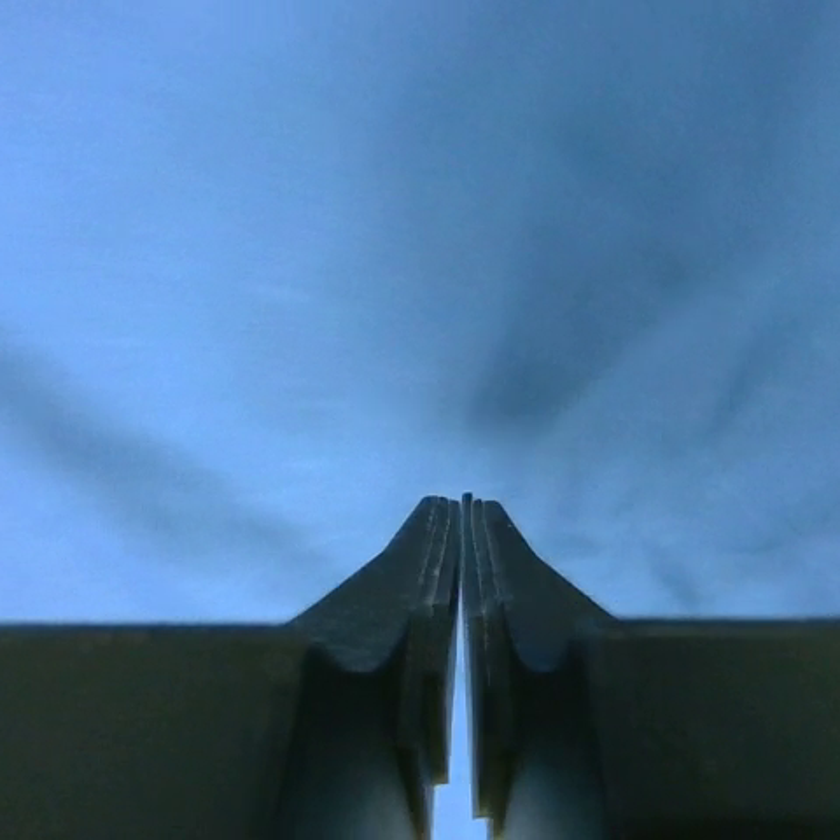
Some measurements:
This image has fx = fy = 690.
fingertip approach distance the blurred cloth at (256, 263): 3.2 cm
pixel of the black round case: no black round case in view
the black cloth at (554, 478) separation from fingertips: not found
